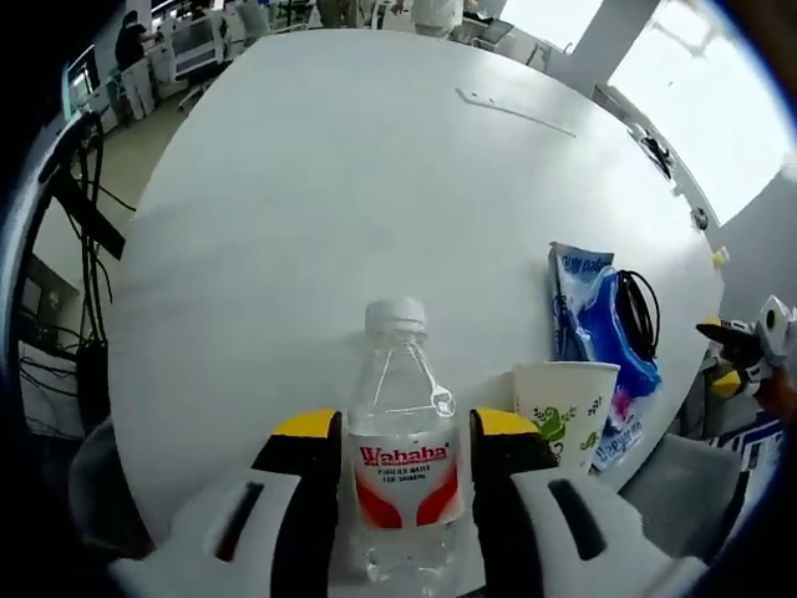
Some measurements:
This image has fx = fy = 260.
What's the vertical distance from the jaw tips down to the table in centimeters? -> I'd estimate 3.2 cm.
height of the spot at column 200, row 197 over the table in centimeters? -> Its height is 0.0 cm.
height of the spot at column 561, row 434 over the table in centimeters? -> It's 5.4 cm up.
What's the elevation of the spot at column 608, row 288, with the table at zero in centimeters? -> Its height is 4.4 cm.
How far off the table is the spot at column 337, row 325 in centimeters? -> It's 0.0 cm up.
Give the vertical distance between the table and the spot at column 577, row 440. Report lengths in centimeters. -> It's 5.8 cm up.
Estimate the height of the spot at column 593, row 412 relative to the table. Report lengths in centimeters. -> Its height is 6.4 cm.
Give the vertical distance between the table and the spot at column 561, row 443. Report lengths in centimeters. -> Its height is 5.4 cm.
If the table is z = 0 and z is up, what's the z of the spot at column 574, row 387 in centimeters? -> Its height is 6.1 cm.
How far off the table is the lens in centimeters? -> The camera is at 16.4 cm.
